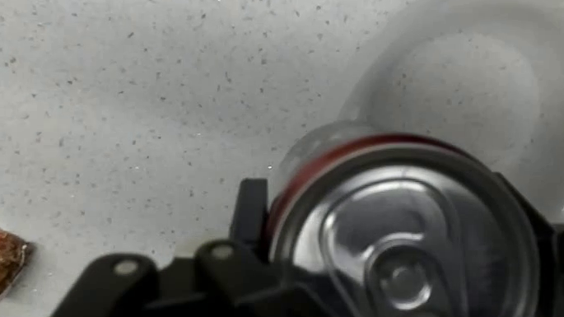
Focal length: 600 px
[INFO] the spot at (x=557, y=128) observed depth: 0.367 metres
[INFO] 3D distance between the spot at (x=232, y=81) and the spot at (x=58, y=297): 0.182 metres
[INFO] the spot at (x=232, y=81) z distance from camera: 0.338 metres
[INFO] the spot at (x=360, y=38) camera depth: 0.335 metres
[INFO] camera depth of the spot at (x=377, y=89): 0.347 metres
[INFO] est. distance the spot at (x=38, y=148) to the spot at (x=557, y=128): 0.305 metres
[INFO] the spot at (x=58, y=297) depth from viewpoint: 0.383 metres
